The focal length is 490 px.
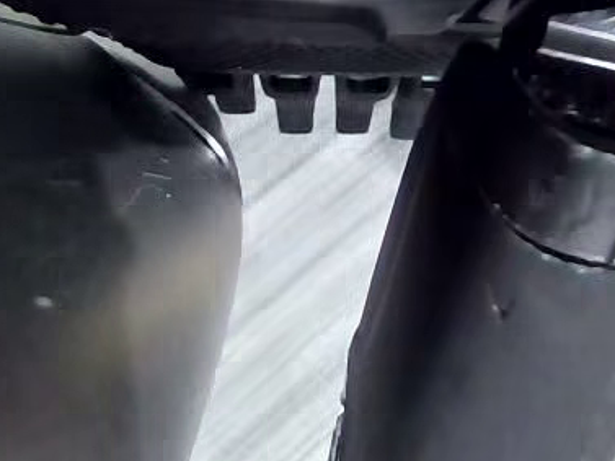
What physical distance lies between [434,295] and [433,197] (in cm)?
1.1

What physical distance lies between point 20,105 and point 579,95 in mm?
96

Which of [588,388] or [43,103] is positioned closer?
[588,388]

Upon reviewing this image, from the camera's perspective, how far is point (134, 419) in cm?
9.7

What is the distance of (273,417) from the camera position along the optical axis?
2.519 feet

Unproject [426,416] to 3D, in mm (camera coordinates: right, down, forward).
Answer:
(15, 23, 61)

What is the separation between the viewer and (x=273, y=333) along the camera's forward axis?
0.73 metres

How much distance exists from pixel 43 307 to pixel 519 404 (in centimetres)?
7.4

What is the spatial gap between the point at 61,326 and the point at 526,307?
0.07 meters

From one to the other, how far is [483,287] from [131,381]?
72mm

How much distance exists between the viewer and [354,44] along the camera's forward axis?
6.0 cm

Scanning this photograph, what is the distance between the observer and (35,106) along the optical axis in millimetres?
97

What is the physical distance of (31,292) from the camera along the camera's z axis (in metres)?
0.08

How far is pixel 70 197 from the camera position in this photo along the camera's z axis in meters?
0.09

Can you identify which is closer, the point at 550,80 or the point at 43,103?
the point at 550,80

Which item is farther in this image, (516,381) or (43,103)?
(43,103)

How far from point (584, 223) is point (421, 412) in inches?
1.23

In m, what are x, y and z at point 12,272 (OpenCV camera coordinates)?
(-0.048, 0.007, 0.083)

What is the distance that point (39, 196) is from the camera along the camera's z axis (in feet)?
0.30

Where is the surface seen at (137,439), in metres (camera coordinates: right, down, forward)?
(-0.032, 0.040, 0.098)

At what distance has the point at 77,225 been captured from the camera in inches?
3.64
